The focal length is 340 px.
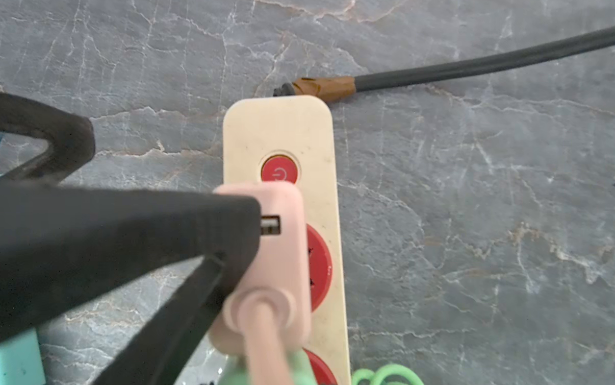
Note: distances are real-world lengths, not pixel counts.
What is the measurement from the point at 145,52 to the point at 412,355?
7.63 inches

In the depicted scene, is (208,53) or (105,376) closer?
(105,376)

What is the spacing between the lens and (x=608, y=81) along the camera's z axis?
0.597 feet

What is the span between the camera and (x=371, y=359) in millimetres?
154

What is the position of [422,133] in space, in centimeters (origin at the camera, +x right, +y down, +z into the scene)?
(5.4, -2.6, 17.5)

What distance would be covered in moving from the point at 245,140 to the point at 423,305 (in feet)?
0.341

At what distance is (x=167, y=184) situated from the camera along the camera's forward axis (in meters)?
0.166

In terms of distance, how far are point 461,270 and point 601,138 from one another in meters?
0.087

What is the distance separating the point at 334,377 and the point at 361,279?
48 millimetres

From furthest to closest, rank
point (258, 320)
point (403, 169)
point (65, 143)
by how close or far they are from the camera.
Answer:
point (403, 169) → point (65, 143) → point (258, 320)

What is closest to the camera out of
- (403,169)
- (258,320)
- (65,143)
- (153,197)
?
(153,197)

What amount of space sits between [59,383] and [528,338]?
0.214 metres

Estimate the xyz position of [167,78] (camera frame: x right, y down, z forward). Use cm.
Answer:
(-7.6, -5.6, 17.7)

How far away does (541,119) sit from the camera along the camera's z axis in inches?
6.99

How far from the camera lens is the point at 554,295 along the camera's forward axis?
162 millimetres

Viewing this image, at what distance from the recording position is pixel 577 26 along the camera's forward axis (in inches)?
7.38

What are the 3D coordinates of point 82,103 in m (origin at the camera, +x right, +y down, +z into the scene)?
(-0.122, -0.045, 0.174)

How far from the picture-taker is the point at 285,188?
89 millimetres

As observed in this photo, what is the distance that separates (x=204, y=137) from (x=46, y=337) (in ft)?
0.395

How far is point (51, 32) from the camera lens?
0.594 ft

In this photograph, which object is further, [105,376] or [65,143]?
[65,143]

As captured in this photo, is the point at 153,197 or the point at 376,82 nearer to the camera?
the point at 153,197

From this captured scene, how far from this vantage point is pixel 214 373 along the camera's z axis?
0.150m
